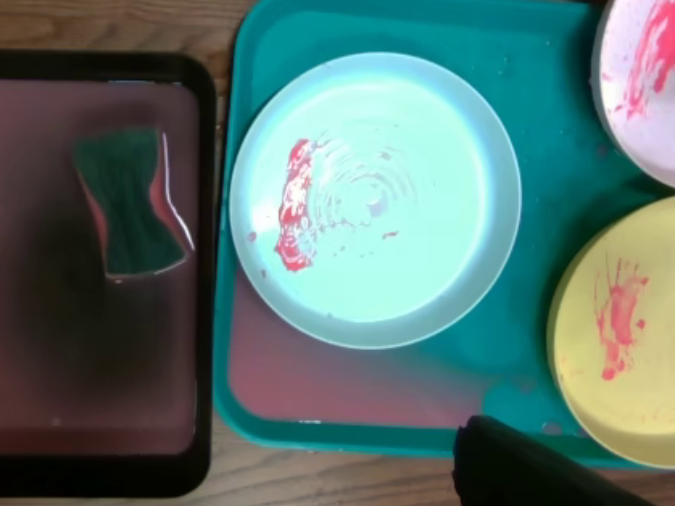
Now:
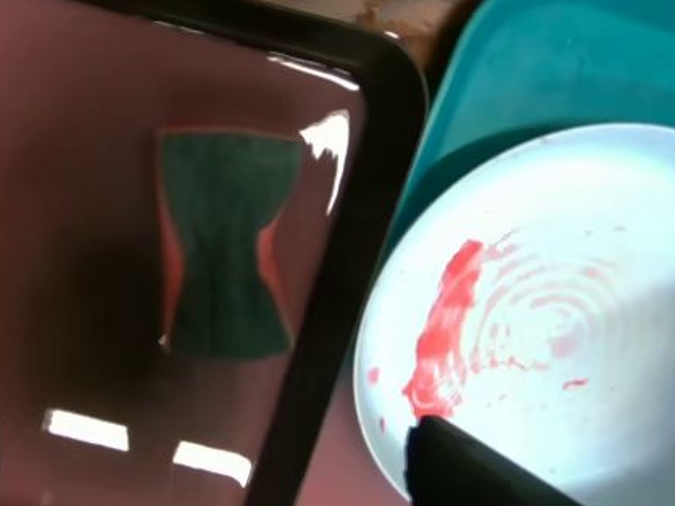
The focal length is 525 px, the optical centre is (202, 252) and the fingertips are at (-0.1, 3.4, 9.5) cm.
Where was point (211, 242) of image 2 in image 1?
[116, 200]
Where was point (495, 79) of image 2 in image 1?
[273, 58]
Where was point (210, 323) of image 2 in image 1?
[128, 251]
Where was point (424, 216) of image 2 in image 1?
[266, 125]
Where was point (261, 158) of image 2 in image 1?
[132, 139]
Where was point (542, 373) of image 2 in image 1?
[366, 228]
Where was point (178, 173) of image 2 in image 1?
[86, 163]
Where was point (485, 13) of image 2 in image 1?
[248, 26]
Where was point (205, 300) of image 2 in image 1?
[122, 238]
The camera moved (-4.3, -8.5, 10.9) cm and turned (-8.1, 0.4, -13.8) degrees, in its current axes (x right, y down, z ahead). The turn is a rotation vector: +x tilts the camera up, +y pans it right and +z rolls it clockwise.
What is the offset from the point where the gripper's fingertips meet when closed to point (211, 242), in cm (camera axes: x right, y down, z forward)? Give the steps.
In image 1: (116, 200)
Lens distortion: small
With the camera's turn undone = (116, 200) rotated by (8.1, -0.4, 13.8) degrees = (134, 104)
Shift in y = 104 − 242 = -138 px
Pixels from centre = 104 − 252 = -148 px
Depth = (focal length × move down − pixels from centre × move ahead) ÷ shift = (525 × (-8.5) − (-148) × 10.9) ÷ (-138) = (-4462.5 − (-1613.2)) ÷ (-138) = -2849.3 ÷ (-138) = 20.6 cm
Right of the camera = (x − centre x) × depth ÷ focal length = (211 − 202) × 20.6 ÷ 525 = 0.4 cm
Down from the camera = (y − centre y) × depth ÷ focal length = (242 − 252) × 20.6 ÷ 525 = -0.4 cm
From the fingertips = (right, down, depth) − fingertips = (0.4, -0.4, 20.6) − (-0.1, 3.4, 9.5) = (0.5, -3.8, 11.1) cm
Is that point where the fingertips would close? no
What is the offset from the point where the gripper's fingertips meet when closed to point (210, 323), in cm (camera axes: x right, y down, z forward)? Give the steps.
In image 1: (128, 251)
Lens distortion: small
With the camera's turn undone = (128, 251) rotated by (8.1, -0.4, 13.8) degrees = (135, 159)
Shift in y = 159 − 323 = -164 px
Pixels from centre = 159 − 252 = -93 px
Depth = (focal length × move down − pixels from centre × move ahead) ÷ shift = (525 × (-8.5) − (-93) × 10.9) ÷ (-164) = (-4462.5 − (-1013.7)) ÷ (-164) = -3448.8 ÷ (-164) = 21.0 cm
Right of the camera = (x − centre x) × depth ÷ focal length = (210 − 202) × 21.0 ÷ 525 = 0.3 cm
Down from the camera = (y − centre y) × depth ÷ focal length = (323 − 252) × 21.0 ÷ 525 = 2.8 cm
From the fingertips = (right, down, depth) − fingertips = (0.3, 2.8, 21.0) − (-0.1, 3.4, 9.5) = (0.4, -0.6, 11.5) cm
Is that point where the fingertips would close? no
